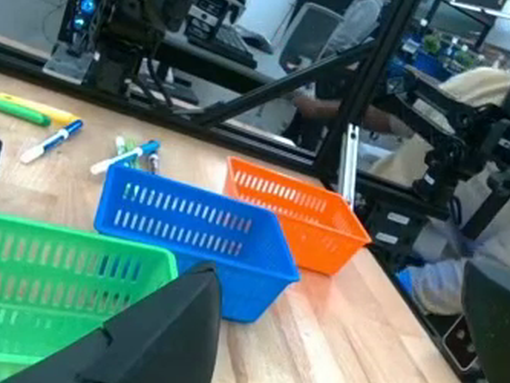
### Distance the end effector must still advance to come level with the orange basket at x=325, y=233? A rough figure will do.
approx. 35 centimeters

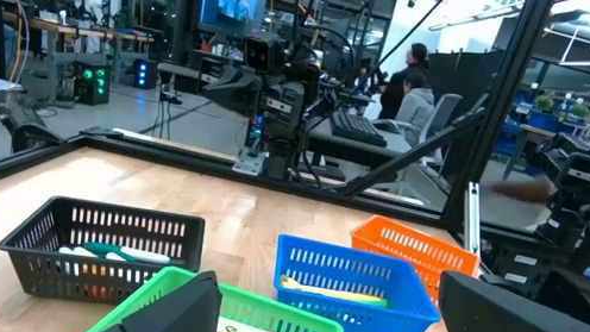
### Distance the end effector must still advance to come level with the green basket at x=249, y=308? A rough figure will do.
approx. 18 centimeters

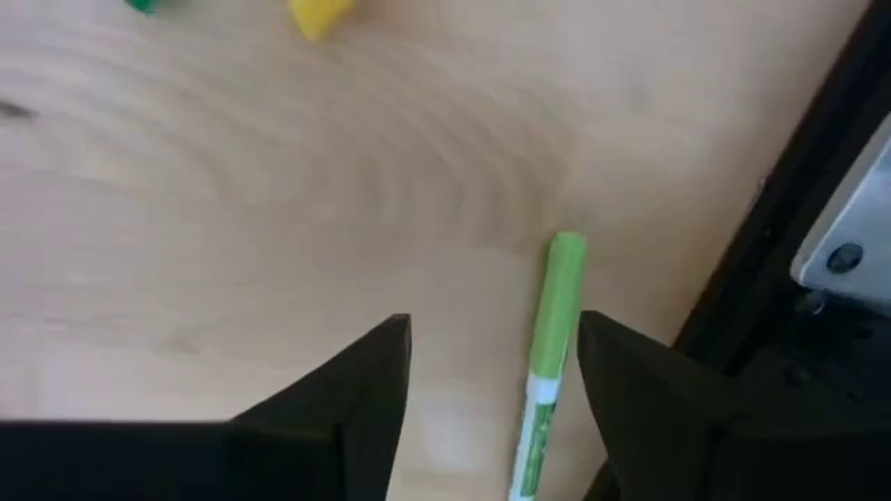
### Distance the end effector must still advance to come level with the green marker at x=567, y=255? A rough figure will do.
approx. 5 centimeters

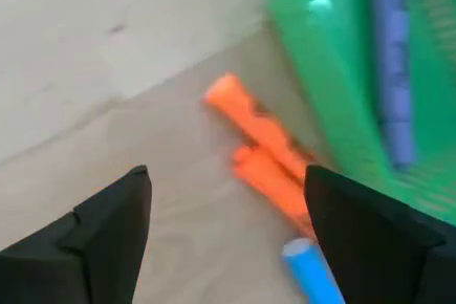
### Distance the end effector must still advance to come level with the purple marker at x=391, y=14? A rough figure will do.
approx. 10 centimeters

